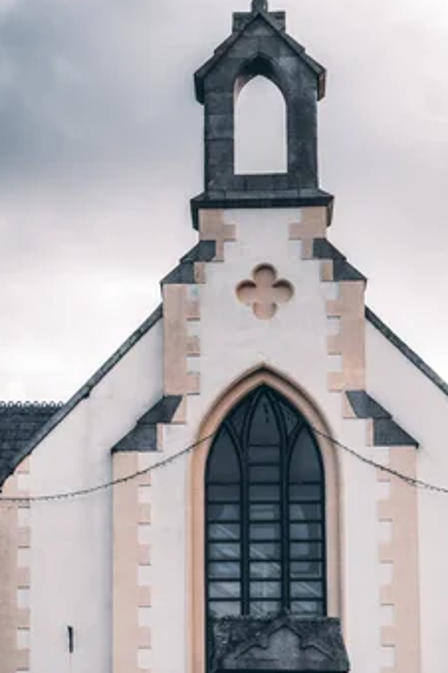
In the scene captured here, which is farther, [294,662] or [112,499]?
[112,499]

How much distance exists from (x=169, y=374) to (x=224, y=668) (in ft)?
37.2

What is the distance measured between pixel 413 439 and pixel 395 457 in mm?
364

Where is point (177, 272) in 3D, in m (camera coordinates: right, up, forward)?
(-0.67, 0.91, 24.17)

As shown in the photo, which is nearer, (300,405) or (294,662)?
(294,662)

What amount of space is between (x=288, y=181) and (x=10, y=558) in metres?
6.73

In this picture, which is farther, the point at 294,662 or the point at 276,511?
the point at 276,511

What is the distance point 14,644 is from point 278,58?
9270 millimetres

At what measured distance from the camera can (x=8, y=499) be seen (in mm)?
23697

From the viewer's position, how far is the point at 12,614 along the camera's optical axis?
2338cm

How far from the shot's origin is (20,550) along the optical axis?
23.6 metres

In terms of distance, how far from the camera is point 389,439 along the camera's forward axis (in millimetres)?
23320

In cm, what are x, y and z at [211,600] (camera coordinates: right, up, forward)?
(-18, -368, 2329)

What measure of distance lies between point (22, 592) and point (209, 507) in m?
2.87

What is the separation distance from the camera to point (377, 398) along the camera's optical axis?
23.9 m

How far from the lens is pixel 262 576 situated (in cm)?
2331

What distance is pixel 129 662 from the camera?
22.8m

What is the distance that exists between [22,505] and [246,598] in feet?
11.3

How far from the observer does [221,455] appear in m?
23.7

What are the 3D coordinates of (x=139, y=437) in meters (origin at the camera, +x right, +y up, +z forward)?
(-1.18, -1.42, 23.51)

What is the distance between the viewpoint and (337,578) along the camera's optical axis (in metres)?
23.1
